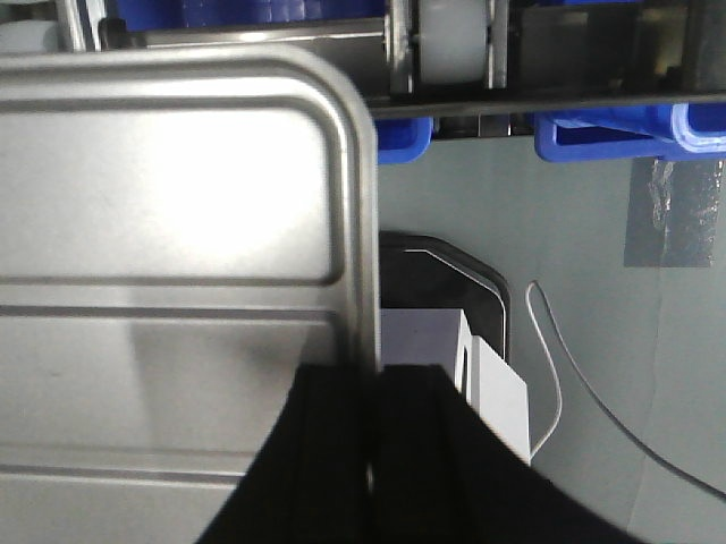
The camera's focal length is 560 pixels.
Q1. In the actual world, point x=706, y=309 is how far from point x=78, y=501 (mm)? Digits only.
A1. 1044

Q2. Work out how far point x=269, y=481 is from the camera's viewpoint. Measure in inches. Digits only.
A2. 3.1

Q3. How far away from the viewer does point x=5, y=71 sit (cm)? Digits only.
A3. 11.6

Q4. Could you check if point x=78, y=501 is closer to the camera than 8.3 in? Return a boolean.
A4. true

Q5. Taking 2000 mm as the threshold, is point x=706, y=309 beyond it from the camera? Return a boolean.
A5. false

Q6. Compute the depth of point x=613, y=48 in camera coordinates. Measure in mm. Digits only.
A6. 210

